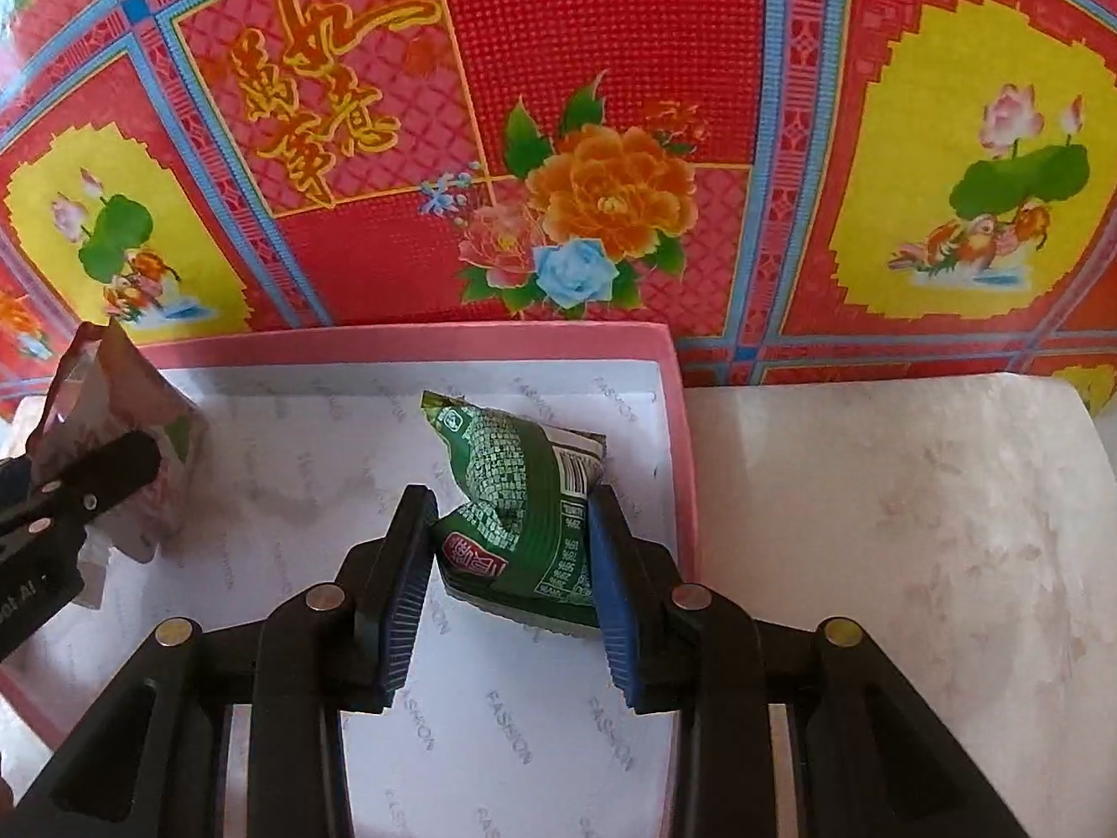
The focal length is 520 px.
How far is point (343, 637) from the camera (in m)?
0.07
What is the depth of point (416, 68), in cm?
9.7
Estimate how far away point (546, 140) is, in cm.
10.9
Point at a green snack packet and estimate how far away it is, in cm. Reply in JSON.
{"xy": [513, 547], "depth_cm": 10.4}
